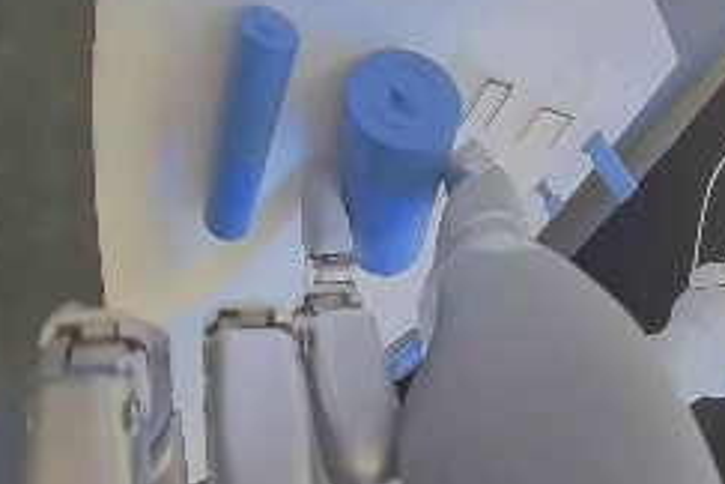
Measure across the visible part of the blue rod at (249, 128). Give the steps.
True span ≈ 4.9 cm
Endpoints: (231, 241), (270, 11)
Span in the image = √((270 − 231)² + (241 − 11)²) = 233 px
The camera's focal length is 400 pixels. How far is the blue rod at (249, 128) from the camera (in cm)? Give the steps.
Depth = focal length × true span / span in the image = 400 × 4.9 / 233 = 8.4 cm
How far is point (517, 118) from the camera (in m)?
0.156
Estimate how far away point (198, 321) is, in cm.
14.6
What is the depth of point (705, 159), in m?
0.587
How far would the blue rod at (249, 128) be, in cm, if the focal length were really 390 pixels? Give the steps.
Depth = focal length × true span / span in the image = 390 × 4.9 / 233 = 8.2 cm
